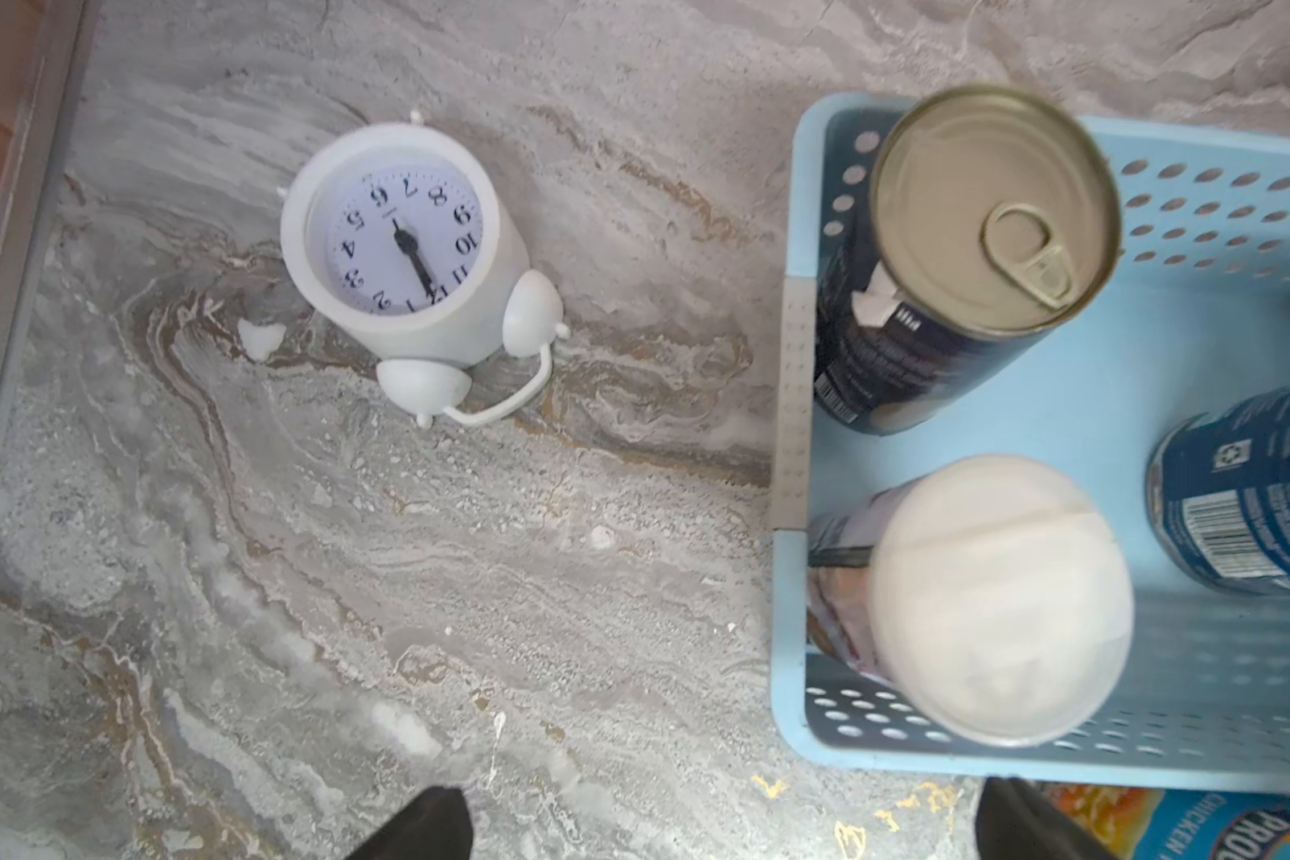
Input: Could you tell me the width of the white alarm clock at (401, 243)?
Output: The span of the white alarm clock at (401, 243) from edge to edge is 7.6 centimetres.
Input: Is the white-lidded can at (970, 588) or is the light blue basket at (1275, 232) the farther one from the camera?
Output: Ranking the white-lidded can at (970, 588) and the light blue basket at (1275, 232) by depth, the farther comes out as the light blue basket.
